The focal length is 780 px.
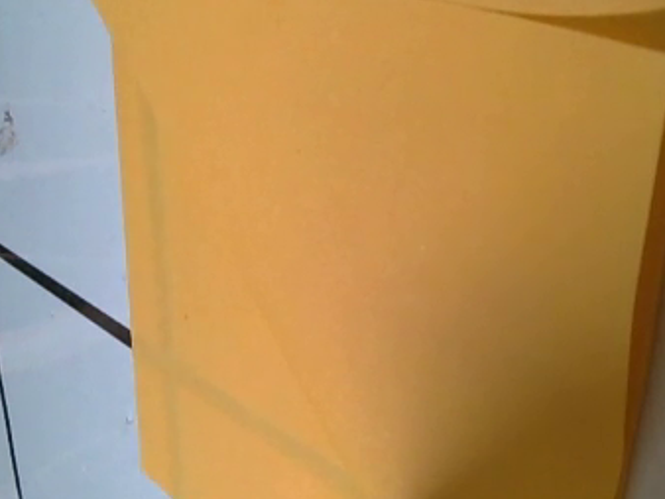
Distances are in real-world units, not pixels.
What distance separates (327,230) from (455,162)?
0.022 m

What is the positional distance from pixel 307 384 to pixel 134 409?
63mm

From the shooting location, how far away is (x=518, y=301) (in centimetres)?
7.0

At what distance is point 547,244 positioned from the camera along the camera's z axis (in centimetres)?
6.7

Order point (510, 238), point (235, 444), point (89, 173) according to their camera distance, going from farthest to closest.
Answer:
point (89, 173)
point (235, 444)
point (510, 238)

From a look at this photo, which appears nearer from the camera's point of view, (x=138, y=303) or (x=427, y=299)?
(x=427, y=299)

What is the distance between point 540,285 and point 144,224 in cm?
7.9

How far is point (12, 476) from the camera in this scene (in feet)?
0.773

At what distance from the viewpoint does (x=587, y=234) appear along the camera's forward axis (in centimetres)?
6.3

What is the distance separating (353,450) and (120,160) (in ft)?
0.213

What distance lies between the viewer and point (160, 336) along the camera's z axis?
134mm

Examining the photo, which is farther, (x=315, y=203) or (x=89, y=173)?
(x=89, y=173)

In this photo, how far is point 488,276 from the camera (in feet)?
0.237

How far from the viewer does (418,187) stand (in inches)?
3.02

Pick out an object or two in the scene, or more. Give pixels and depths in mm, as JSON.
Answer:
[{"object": "paper", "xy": [398, 272], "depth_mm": 82}]

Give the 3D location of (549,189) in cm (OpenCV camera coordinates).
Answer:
(1.8, -0.5, 6.5)

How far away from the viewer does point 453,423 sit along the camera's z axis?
0.263 feet

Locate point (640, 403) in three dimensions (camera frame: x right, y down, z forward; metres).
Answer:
(0.027, 0.013, 0.065)
